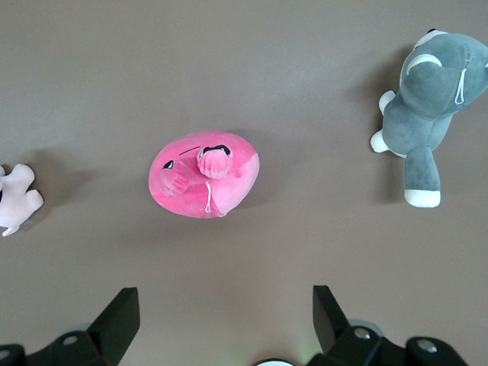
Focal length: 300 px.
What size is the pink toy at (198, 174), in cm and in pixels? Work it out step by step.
Physical size: about 17.5 cm
Edges: (149, 174), (257, 174)
Size in pixels = 257 - 149 = 108 px
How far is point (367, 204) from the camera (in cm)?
58.9
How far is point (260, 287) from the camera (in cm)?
63.6
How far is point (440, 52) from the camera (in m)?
0.394
